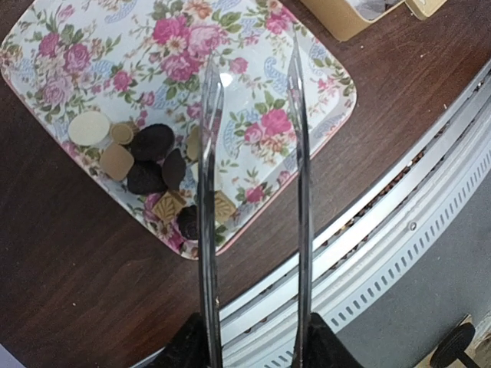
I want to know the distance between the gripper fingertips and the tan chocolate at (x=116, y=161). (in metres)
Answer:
About 0.164 m straight-line.
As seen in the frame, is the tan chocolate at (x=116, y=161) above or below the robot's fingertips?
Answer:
The tan chocolate at (x=116, y=161) appears above the robot's fingertips in the frame.
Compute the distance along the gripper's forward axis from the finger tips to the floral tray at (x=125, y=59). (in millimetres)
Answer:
Still 146 mm.
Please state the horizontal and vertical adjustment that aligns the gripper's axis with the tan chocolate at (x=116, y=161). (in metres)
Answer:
It's 0.111 m to the left and 0.031 m up in the gripper's frame.
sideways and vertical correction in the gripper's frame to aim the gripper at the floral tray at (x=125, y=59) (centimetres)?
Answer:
Aligning the claw with the floral tray at (x=125, y=59) in the tool frame takes 10.9 cm to the left and 11.3 cm up.
